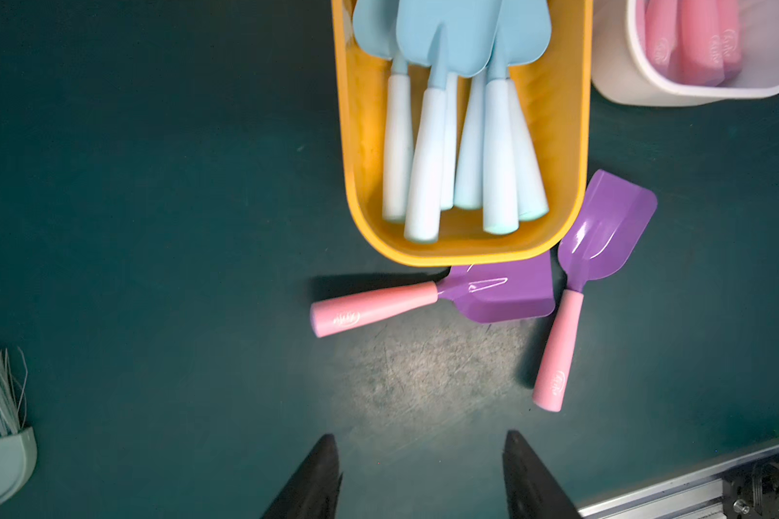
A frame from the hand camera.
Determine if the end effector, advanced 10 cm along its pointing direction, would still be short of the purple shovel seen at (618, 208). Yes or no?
yes
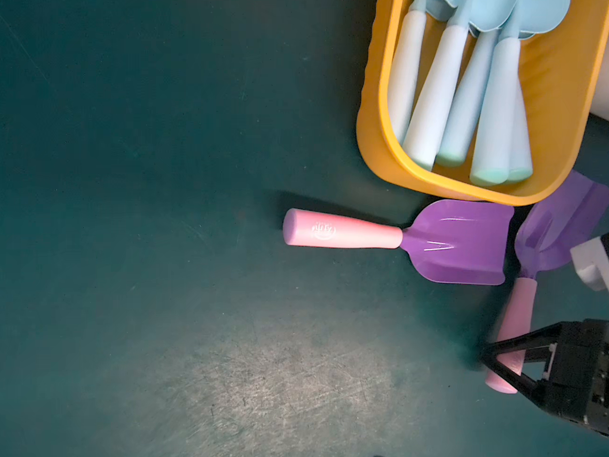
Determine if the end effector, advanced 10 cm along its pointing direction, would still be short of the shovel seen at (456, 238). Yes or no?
yes
